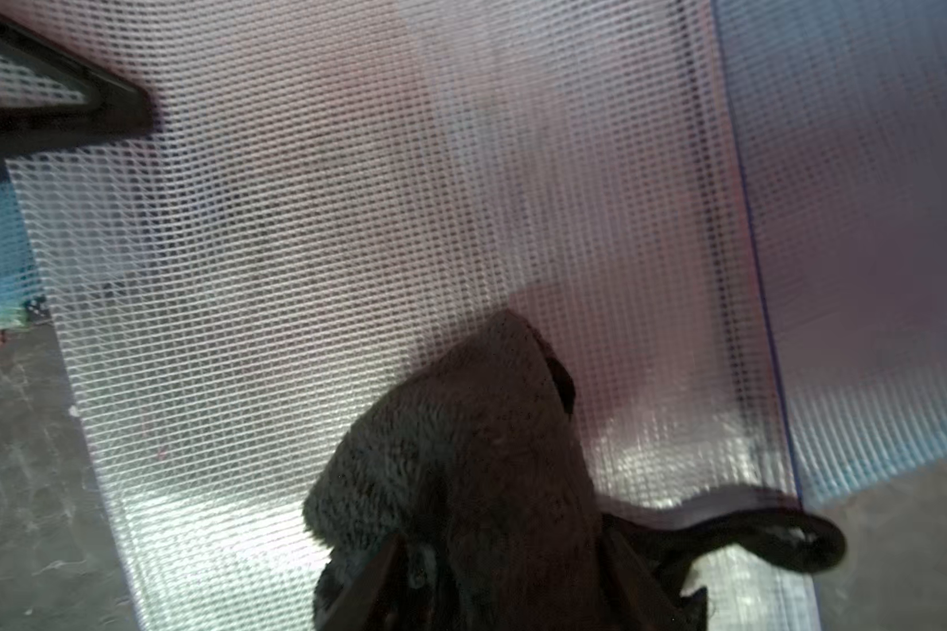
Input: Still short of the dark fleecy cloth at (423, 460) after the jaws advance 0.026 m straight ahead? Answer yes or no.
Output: No
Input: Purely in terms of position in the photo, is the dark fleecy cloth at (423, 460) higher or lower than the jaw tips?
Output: Higher
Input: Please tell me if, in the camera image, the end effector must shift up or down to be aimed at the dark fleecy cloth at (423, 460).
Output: up
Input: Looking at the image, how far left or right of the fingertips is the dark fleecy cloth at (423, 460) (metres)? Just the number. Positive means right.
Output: -0.021
